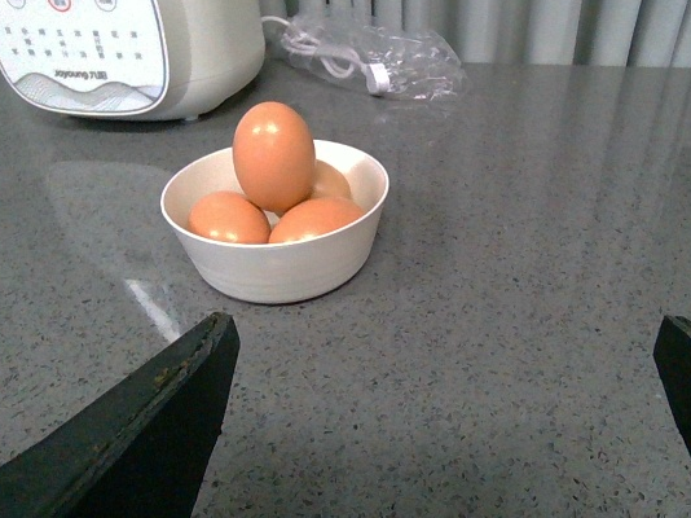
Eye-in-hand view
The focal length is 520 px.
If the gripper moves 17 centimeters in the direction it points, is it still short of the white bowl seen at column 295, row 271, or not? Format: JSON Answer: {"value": false}
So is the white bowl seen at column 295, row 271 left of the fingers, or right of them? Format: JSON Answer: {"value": "left"}
